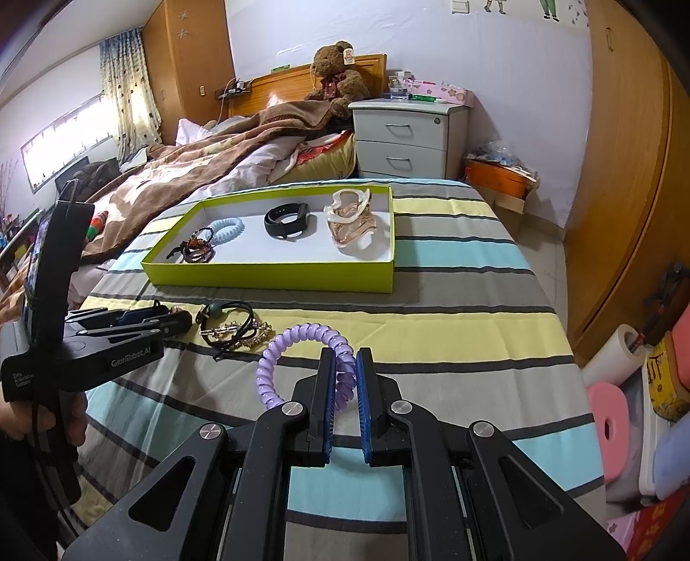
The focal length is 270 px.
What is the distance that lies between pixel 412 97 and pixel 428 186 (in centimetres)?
89.2

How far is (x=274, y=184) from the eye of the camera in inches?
32.21

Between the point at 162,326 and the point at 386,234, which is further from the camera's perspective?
the point at 386,234

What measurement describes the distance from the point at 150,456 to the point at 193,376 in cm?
7.6

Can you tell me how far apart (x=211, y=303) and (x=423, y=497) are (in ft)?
0.78

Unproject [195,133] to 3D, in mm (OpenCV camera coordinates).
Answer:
(-1084, -1148, 1475)

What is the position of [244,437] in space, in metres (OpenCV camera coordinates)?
(-0.029, 0.044, 0.066)

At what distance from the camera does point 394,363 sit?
172mm

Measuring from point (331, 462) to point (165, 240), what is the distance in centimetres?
31.2

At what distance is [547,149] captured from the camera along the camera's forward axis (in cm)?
84.8

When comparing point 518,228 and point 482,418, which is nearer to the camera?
point 482,418

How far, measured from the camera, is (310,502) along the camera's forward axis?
111 millimetres

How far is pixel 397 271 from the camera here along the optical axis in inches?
9.41

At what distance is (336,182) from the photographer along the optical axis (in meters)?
0.40

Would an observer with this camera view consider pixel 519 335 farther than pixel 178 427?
Yes

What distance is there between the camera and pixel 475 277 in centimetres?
22.2

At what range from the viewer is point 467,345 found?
17.4 cm
